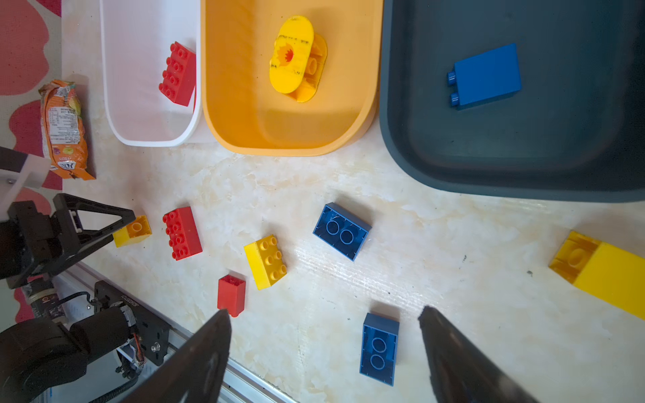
- If the camera were focused on the blue lego near (379, 328), would switching to the long red studded plastic brick near (184, 242) mean focusing farther away?
(1) yes
(2) no
- 1
- If this photo were mirrored side-to-side, on which side of centre would the white plastic tub near (142, 26) be: left or right?
(1) right
(2) left
- 1
- In the camera's view, which way would the blue lego near (379, 328) need to slide to line up with the long red studded plastic brick near (184, 242): right or left?
(1) left
(2) right
- 1
- If the blue lego near (379, 328) slid a bit rightward in the camera's view, would the room between it and the gripper become larger or smaller?
(1) smaller
(2) larger
- 2
- If the photo were rotated 180 degrees, which side of the long red studded plastic brick near (184, 242) would the blue brick near (341, 228) be on, left or right?
(1) left
(2) right
- 1
- To centre the white plastic tub near (142, 26), which direction would be counterproductive to pan, left or right?
(1) left
(2) right
- 2
